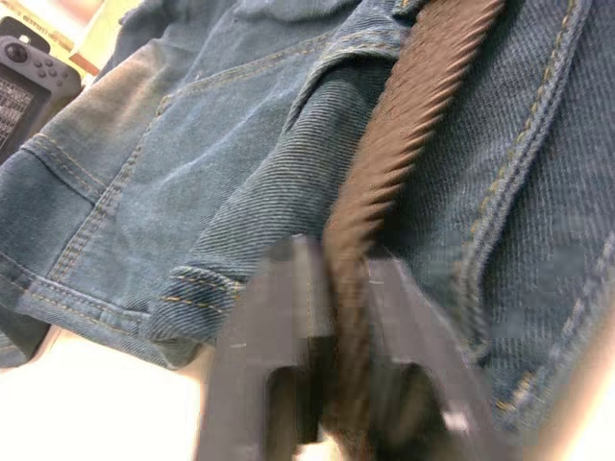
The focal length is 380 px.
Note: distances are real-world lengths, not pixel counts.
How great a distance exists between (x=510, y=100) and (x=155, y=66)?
0.941 feet

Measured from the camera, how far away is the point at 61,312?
21.6 cm

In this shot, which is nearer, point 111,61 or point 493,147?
point 493,147

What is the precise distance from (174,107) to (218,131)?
7.3 cm

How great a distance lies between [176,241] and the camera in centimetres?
18.9

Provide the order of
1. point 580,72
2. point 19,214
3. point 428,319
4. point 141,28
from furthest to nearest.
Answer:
1. point 141,28
2. point 19,214
3. point 580,72
4. point 428,319

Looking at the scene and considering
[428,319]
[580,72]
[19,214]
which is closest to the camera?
[428,319]

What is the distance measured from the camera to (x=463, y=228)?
86 mm

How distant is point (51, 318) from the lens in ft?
0.72

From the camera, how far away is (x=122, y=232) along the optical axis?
231 millimetres

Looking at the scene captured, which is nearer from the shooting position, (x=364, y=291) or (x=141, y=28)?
(x=364, y=291)

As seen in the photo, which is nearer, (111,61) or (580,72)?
(580,72)

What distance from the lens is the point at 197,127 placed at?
0.772 ft

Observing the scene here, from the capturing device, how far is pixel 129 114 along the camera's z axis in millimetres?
289

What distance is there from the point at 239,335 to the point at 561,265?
0.07 meters

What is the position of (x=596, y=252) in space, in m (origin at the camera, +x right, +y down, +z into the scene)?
(0.060, 0.005, 0.075)

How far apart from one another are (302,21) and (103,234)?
174 millimetres

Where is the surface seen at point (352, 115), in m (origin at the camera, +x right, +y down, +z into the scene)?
(0.014, -0.033, 0.112)

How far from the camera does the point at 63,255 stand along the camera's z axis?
23.3cm

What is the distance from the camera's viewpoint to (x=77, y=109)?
0.26 m

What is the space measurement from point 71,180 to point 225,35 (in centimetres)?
14.2

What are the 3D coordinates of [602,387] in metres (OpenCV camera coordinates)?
(0.060, 0.032, 0.073)
